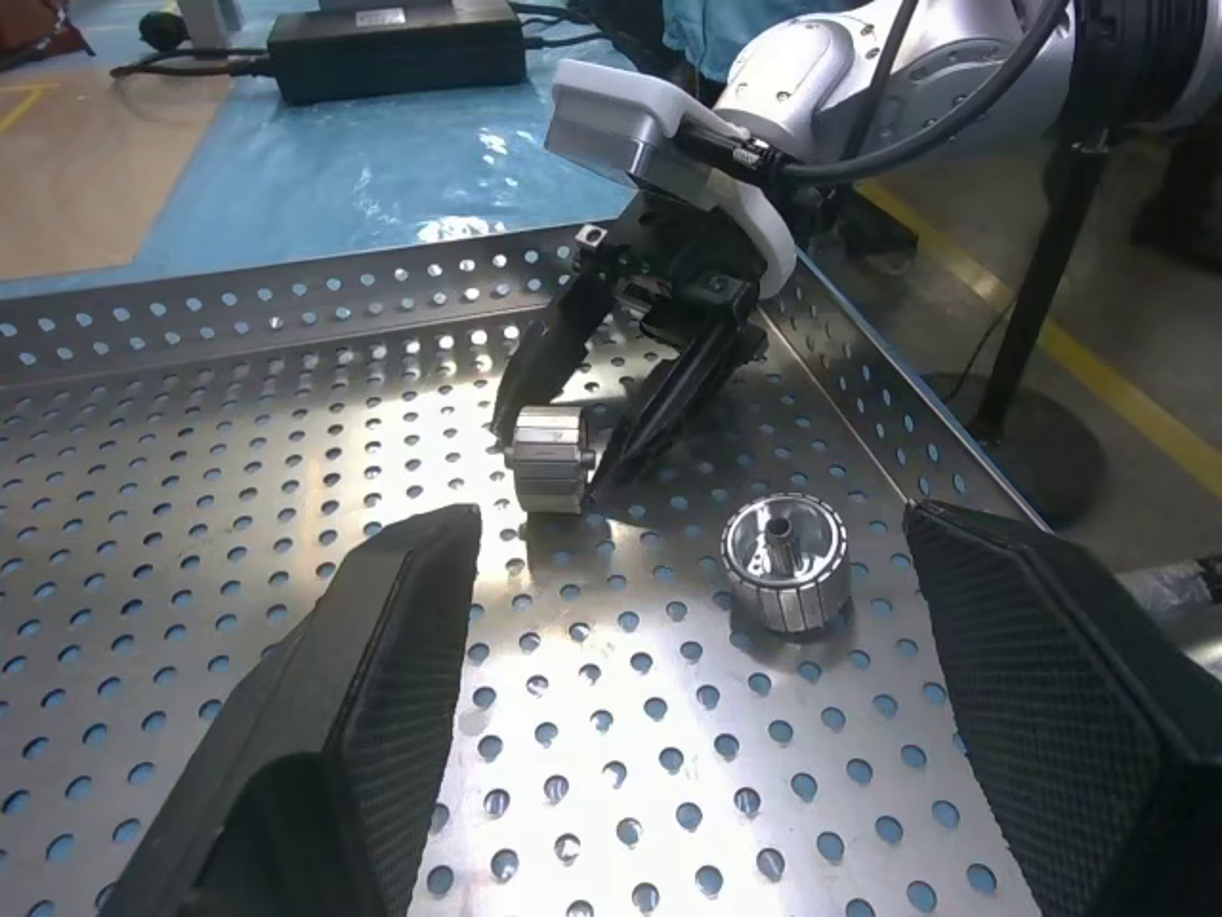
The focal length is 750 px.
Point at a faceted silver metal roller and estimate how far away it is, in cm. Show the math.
Pixel: (783, 543)
Opposite edges: (786, 495), (786, 631)
Span in pixels = 631 - 495 = 136 px
Real span ≈ 3.9 cm
Depth = focal length · real span / span in pixels = 750 · 3.9 / 136 = 21.5 cm
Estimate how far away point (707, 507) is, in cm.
25.1
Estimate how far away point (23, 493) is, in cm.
27.6
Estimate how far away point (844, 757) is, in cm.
18.5
